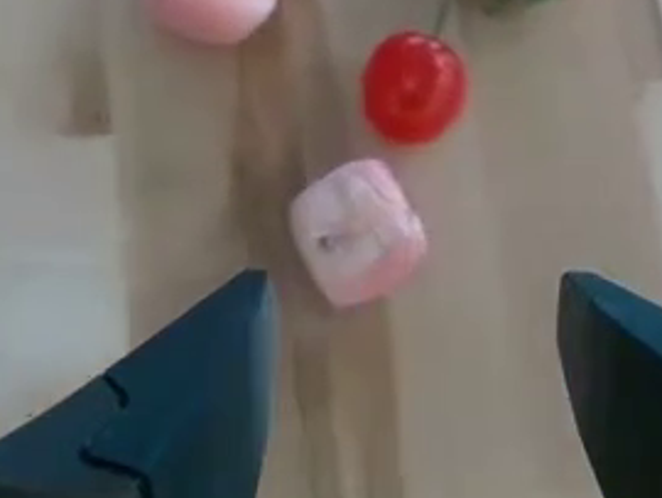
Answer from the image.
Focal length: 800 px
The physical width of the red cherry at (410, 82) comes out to 24mm.
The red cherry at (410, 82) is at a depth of 181mm.
